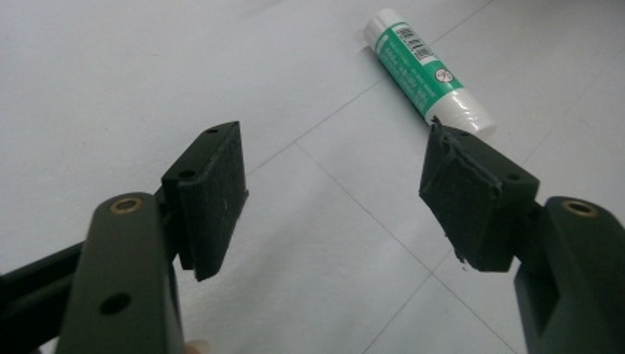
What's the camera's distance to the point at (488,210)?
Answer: ~7.6 cm
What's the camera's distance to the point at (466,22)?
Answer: ~23.1 cm
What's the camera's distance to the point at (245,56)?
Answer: ~19.9 cm
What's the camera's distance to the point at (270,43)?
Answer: ~20.6 cm
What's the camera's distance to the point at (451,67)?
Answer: ~20.7 cm
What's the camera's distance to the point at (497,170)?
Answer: ~7.7 cm
